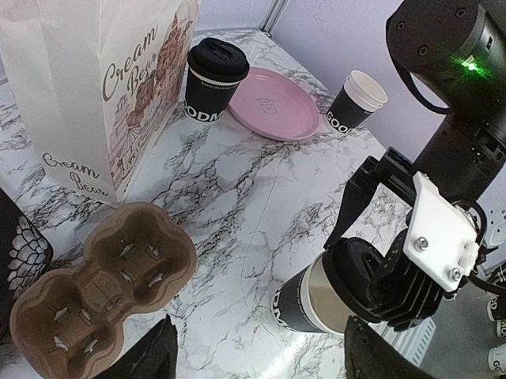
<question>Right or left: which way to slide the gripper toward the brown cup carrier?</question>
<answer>left</answer>
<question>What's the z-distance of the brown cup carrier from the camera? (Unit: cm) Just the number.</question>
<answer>21</answer>
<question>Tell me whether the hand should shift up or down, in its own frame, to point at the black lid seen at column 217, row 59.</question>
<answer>up</answer>
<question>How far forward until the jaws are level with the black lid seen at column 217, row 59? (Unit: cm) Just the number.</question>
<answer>30</answer>
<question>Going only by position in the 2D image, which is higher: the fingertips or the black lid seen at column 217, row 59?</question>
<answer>the black lid seen at column 217, row 59</answer>
